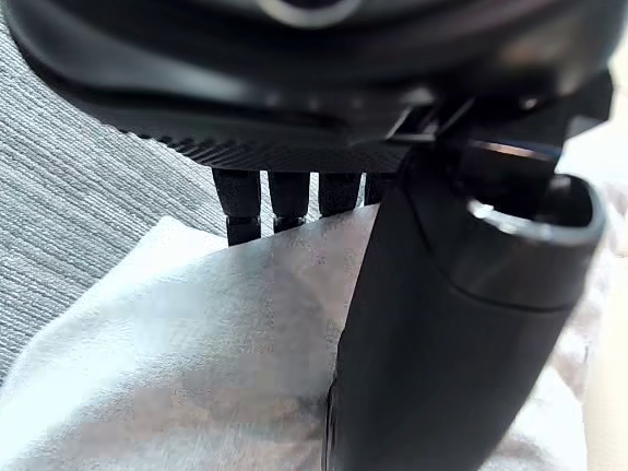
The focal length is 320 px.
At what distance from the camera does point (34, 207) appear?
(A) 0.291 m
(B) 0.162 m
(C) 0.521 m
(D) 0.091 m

A

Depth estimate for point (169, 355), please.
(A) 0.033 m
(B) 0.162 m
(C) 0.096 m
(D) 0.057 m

C

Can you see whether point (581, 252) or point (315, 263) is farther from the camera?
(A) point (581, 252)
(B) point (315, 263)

B

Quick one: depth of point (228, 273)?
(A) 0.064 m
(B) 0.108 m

B

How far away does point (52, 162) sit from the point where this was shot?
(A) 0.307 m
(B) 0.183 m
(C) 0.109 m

A

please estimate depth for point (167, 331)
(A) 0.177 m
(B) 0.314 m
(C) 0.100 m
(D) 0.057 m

C

